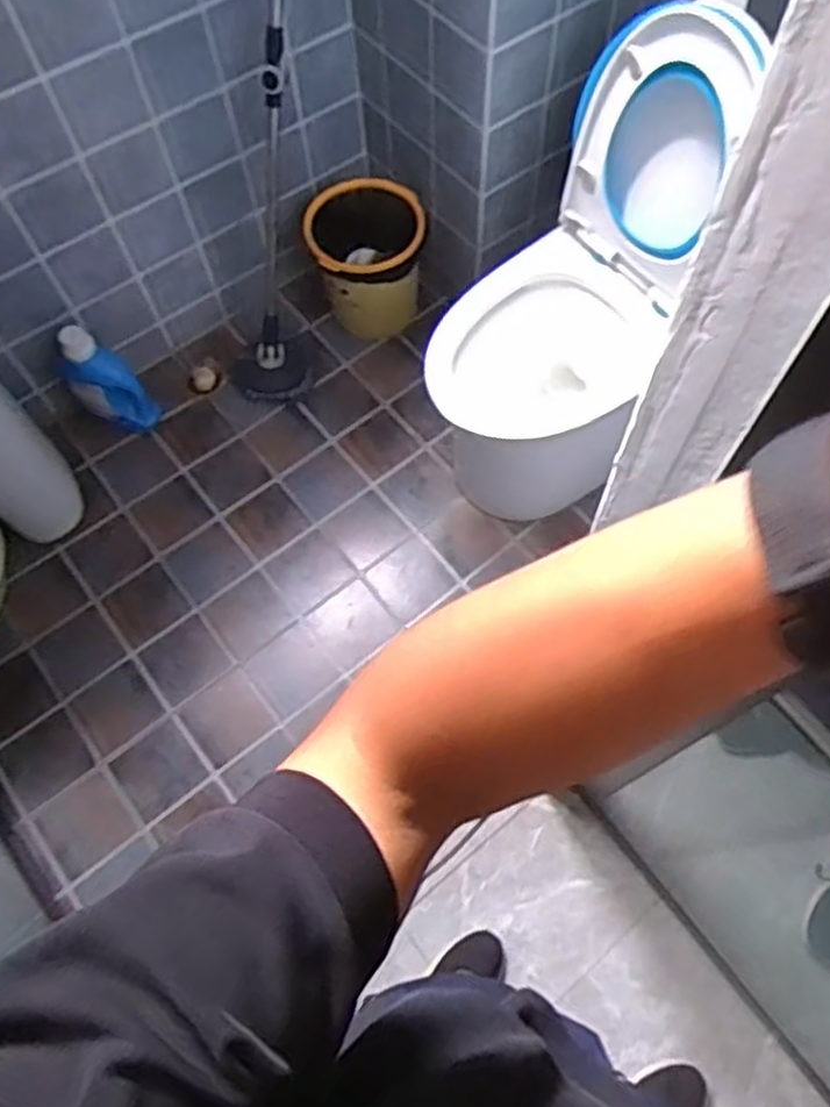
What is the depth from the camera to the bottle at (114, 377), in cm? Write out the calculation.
Edges: (57, 332), (153, 428)
Actual size parallel to the image plane ≈ 29.6 cm
Apparent size = √((153 - 57)² + (428 - 332)²) = 136 px
Focal length ≈ 800 px
Distance = focal length × actual size / apparent size = 800 × 29.6 / 136 = 174.1 cm
